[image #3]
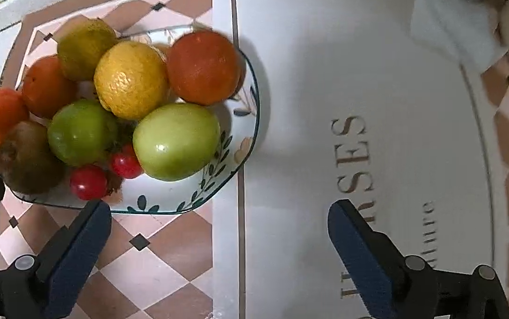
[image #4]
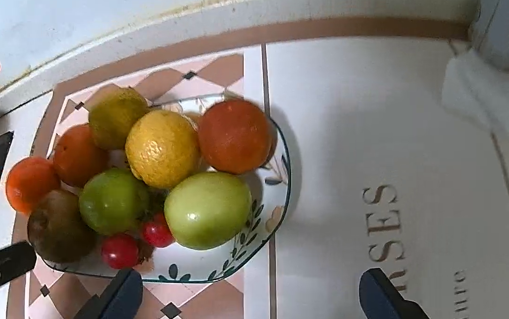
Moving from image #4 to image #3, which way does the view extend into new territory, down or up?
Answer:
Down.
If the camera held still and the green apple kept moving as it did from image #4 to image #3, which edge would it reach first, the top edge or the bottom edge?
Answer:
The top edge.
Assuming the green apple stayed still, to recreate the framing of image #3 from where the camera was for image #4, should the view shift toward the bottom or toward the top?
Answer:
Toward the bottom.
